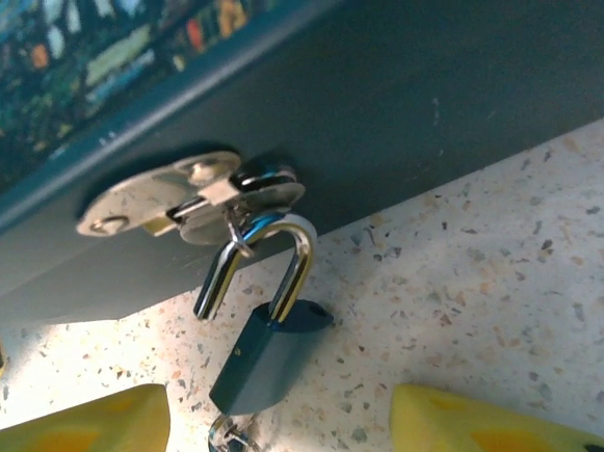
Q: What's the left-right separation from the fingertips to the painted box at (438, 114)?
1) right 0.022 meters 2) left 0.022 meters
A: 1
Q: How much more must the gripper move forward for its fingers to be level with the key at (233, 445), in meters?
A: 0.007 meters
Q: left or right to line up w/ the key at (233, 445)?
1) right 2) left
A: 2
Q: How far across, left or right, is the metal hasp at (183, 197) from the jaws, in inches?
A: left 0.5 inches
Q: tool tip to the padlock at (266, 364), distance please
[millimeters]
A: 14 millimeters
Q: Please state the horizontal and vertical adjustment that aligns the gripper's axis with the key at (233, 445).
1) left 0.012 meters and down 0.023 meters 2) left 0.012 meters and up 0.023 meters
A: 1
